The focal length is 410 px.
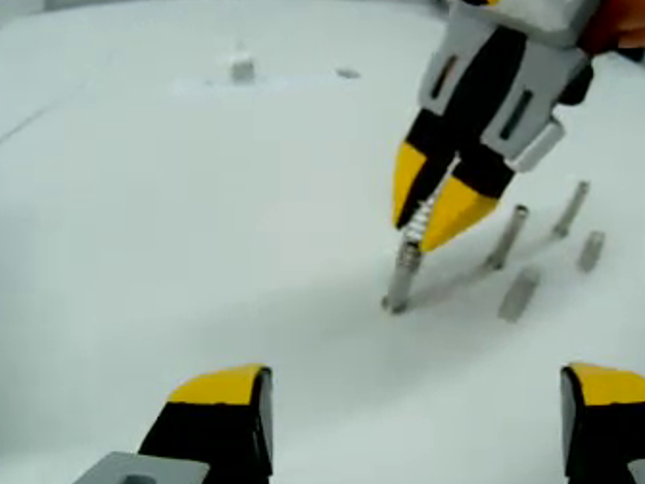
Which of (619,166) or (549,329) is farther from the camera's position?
(619,166)

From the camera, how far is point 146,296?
25.6cm

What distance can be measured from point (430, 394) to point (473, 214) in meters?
0.112

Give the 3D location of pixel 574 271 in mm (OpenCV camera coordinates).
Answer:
(218, 33, 308)

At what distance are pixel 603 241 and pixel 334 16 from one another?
31.36 inches

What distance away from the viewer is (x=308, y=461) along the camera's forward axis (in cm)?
19.3

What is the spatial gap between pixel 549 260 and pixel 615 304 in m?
0.073

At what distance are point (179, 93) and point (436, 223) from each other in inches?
15.57

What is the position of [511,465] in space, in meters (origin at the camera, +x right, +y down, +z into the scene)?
(0.098, 0.133, 0.190)

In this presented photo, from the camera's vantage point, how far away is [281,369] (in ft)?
0.763

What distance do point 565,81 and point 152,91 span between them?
0.469 m

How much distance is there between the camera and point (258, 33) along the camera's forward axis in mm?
675

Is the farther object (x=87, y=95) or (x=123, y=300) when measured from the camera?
(x=87, y=95)

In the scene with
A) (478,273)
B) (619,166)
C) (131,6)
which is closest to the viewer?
(478,273)

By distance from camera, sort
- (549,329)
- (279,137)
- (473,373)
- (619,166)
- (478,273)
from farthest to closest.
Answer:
1. (619,166)
2. (279,137)
3. (478,273)
4. (549,329)
5. (473,373)

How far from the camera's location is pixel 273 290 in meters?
0.274

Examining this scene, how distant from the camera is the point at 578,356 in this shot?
24.4cm

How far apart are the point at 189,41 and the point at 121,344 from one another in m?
0.563

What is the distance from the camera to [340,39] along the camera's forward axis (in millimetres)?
710

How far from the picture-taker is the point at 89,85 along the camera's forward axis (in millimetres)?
461

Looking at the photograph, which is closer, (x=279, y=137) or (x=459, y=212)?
(x=459, y=212)

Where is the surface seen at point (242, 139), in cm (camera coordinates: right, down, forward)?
(-8.4, -10.2, 40.4)

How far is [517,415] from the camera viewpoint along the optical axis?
0.700ft
